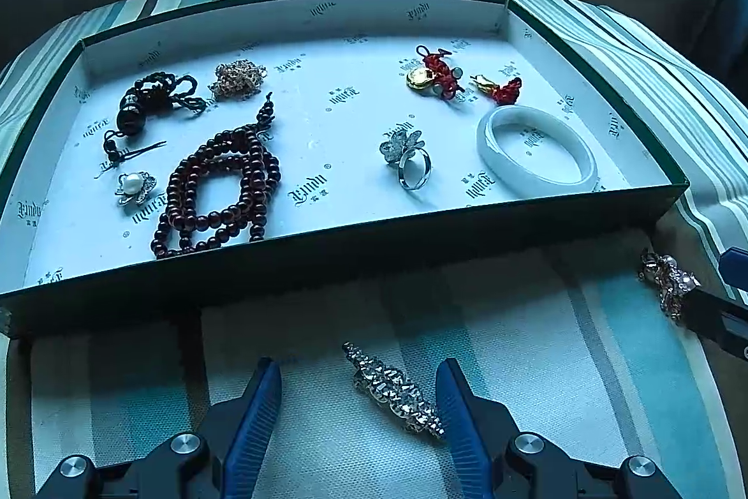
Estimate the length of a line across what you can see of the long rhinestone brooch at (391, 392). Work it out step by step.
Physical size ≈ 1.3 cm
Edge pixels: (380, 406), (407, 376)
Size in pixels = sqrt((407 - 380)^2 + (406 - 376)^2) = 40 px
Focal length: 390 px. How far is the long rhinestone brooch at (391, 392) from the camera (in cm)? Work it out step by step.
Distance from the camera = focal length * physical size / size in pixels = 390 * 1.3 / 40 = 12.7 cm
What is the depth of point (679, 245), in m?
0.168
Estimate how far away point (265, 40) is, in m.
0.235
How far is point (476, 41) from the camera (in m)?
0.256
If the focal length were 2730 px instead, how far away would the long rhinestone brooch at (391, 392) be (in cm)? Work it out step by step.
Distance from the camera = focal length * physical size / size in pixels = 2730 * 1.3 / 40 = 88.7 cm
